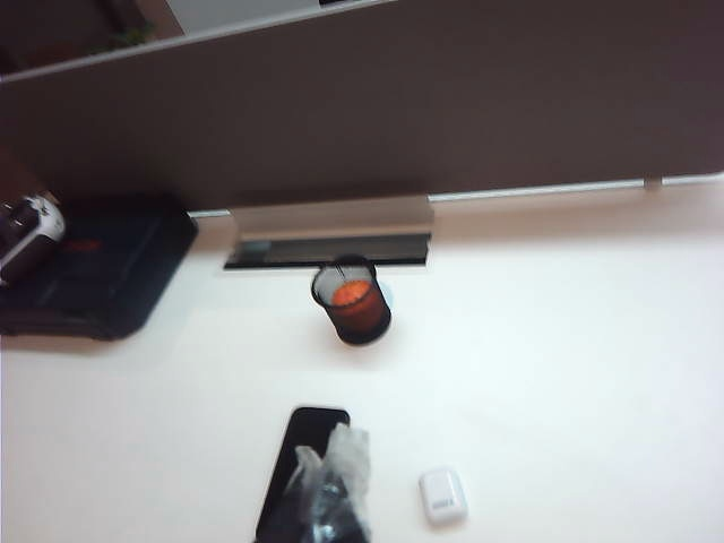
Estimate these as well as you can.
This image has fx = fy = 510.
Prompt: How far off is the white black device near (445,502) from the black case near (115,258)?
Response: The real-world distance between the black case near (115,258) and the white black device near (445,502) is approximately 0.659 meters.

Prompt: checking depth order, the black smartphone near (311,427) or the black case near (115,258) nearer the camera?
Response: Of the black smartphone near (311,427) and the black case near (115,258), the one in front from the camera's view is the black smartphone.

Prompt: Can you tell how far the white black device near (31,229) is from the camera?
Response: The picture puts the white black device near (31,229) at a depth of 0.890 meters.

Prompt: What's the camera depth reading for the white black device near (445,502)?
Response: The z-distance from the camera to the white black device near (445,502) is 0.536 meters.

